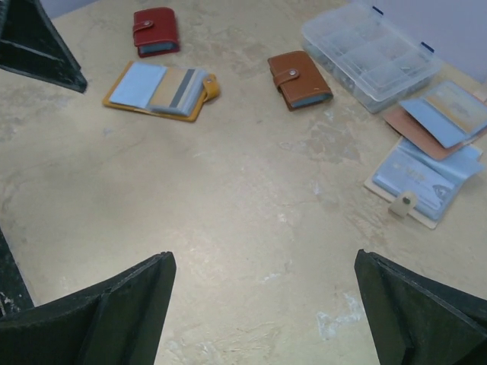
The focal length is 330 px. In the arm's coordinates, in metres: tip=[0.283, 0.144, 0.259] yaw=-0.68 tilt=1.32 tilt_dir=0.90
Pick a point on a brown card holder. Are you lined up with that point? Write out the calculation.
Brown card holder: at (300, 84)
Going straight down, the gripper lands at: (271, 346)
Error right in the picture ≈ 0.051 m
Error up in the picture ≈ 0.364 m
Picture right, in the arm's axes = (cos(yaw), sin(yaw)) = (cos(-0.68), sin(-0.68)) = (0.778, -0.629)
Picture up, in the arm's axes = (-sin(yaw), cos(yaw)) = (0.629, 0.778)
Move = error right × picture right + error up × picture up = 0.051 × (0.778, -0.629) + 0.364 × (0.629, 0.778) = (0.269, 0.251) m
Goal = tip + move = (0.283, 0.144) + (0.269, 0.251) = (0.552, 0.395) m
Length of the move = √(0.269² + 0.251²) = 0.368 m
Lined up (within 0.02 m)? 0.368 ≥ 0.02, so no
